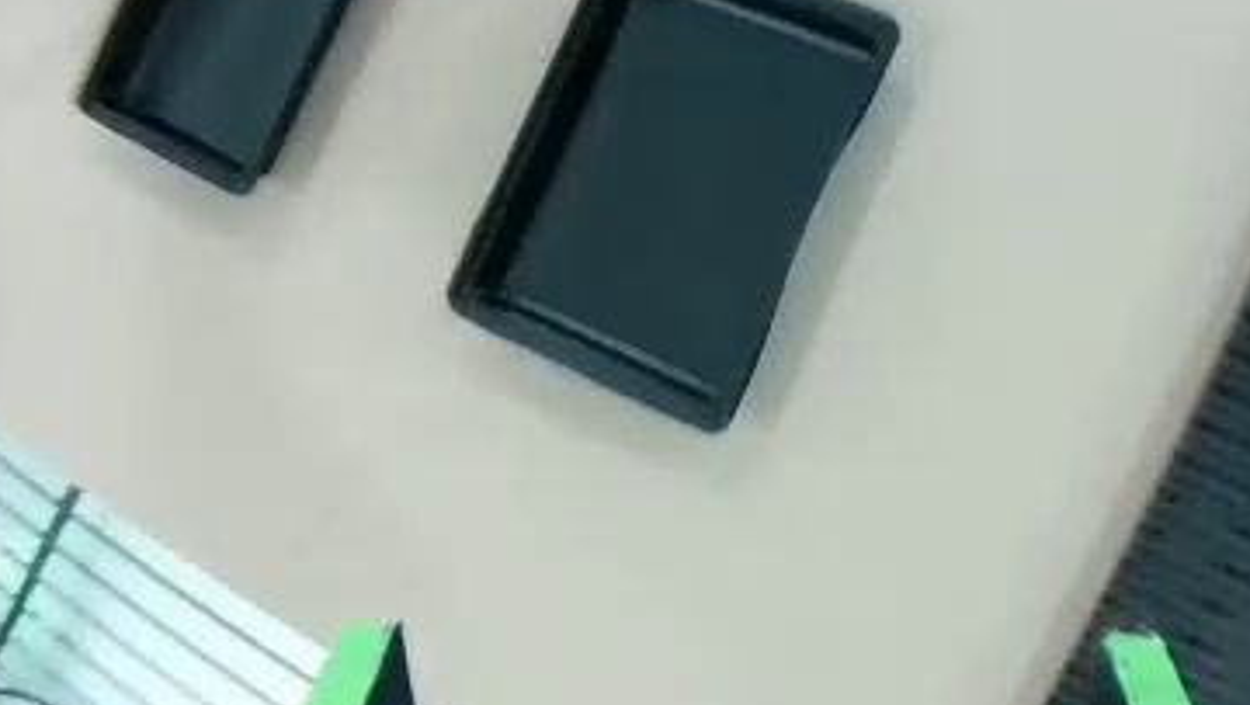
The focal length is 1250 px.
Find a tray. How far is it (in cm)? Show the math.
Location: (710, 85)
Opposite edges: (534, 108), (804, 227)
Span in the image = √((804 - 534)² + (227 - 108)²) = 295 px
Real span ≈ 12.9 cm
Distance from the camera = focal length · real span / span in the image = 1250 · 12.9 / 295 = 54.7 cm
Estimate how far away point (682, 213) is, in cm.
54.5
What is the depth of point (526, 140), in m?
0.54
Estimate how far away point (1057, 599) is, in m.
0.50
